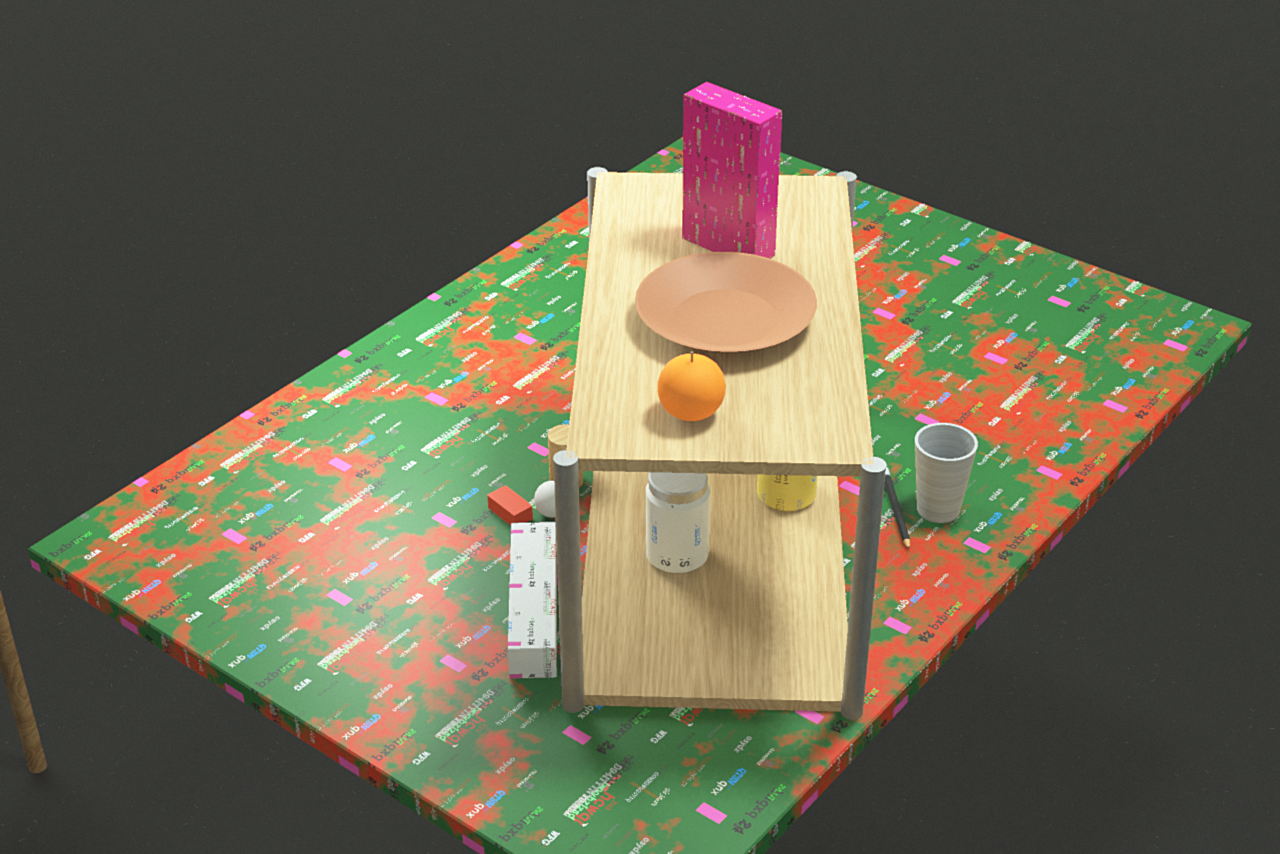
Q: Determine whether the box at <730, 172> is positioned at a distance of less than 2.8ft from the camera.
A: no
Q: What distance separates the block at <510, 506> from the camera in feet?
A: 6.9
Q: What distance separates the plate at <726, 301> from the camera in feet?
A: 6.3
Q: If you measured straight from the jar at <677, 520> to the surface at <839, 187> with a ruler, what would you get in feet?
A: 1.3
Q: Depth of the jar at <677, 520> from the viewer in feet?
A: 6.5
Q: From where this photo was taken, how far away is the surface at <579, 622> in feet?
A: 6.0
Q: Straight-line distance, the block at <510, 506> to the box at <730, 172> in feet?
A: 1.5
